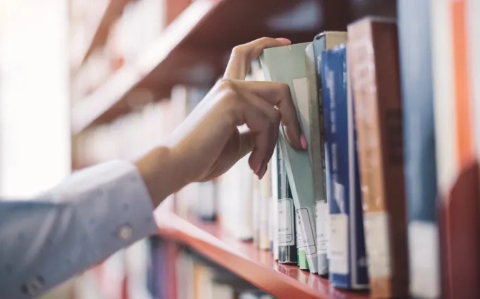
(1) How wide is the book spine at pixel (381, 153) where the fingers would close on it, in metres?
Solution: 0.035m.
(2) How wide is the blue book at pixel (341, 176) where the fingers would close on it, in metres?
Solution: 0.026m.
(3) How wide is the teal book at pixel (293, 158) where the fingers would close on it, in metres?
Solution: 0.030m.
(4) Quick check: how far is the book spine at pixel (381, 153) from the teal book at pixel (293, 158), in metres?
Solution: 0.169m.
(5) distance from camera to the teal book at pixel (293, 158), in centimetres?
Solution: 80.3cm.
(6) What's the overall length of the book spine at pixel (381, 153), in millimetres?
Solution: 232mm.
